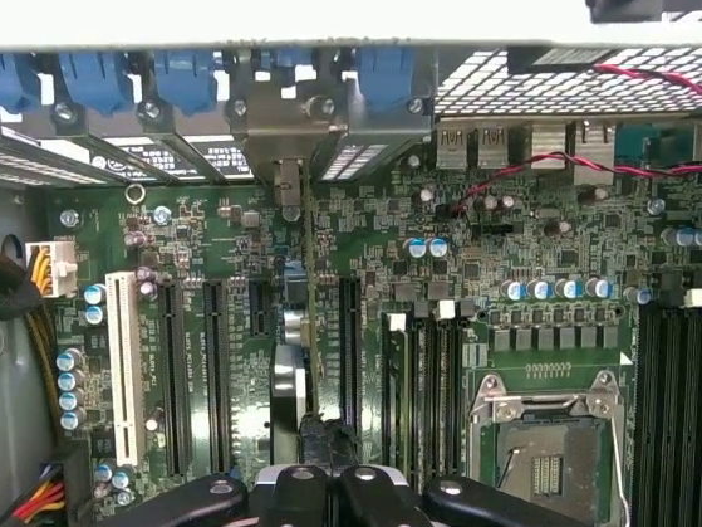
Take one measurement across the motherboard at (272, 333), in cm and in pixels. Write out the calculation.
True size ≈ 27.5 cm
Opposite edges: (56, 326), (638, 345)
Size in pixels = √((638 − 56)² + (345 − 326)²) = 582 px
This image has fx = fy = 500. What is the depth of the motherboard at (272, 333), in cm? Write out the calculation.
Distance = focal length × true size ÷ size in pixels = 500 × 27.5 ÷ 582 = 23.6 cm
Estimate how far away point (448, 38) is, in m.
0.076
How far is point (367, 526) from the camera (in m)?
0.086
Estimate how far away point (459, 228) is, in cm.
22.8
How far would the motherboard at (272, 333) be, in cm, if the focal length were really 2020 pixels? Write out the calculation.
Distance = focal length × true size ÷ size in pixels = 2020 × 27.5 ÷ 582 = 95.4 cm
